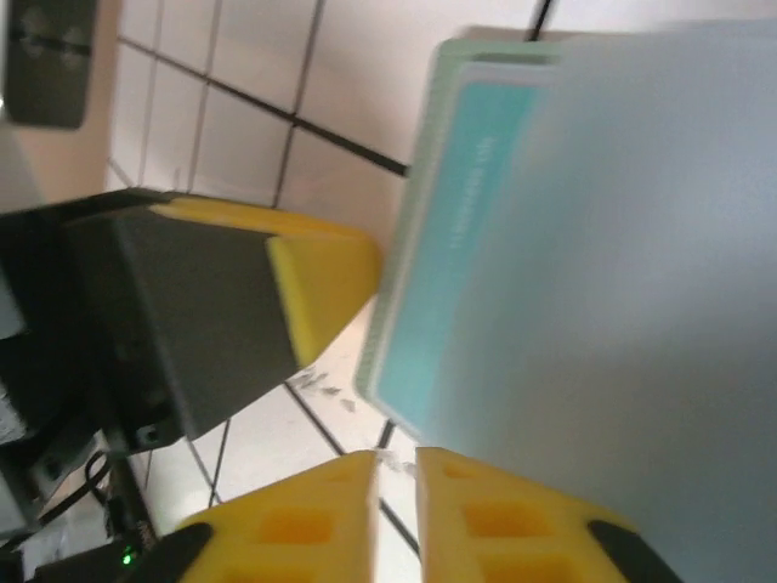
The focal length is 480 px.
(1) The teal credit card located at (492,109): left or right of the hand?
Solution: right
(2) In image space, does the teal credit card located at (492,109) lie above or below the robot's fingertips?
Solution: above
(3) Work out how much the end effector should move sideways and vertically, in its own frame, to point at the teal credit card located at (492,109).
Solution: 2.4 centimeters to the right, then 6.1 centimeters up
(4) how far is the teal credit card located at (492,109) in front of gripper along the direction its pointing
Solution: 6.2 centimeters
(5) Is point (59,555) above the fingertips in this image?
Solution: no
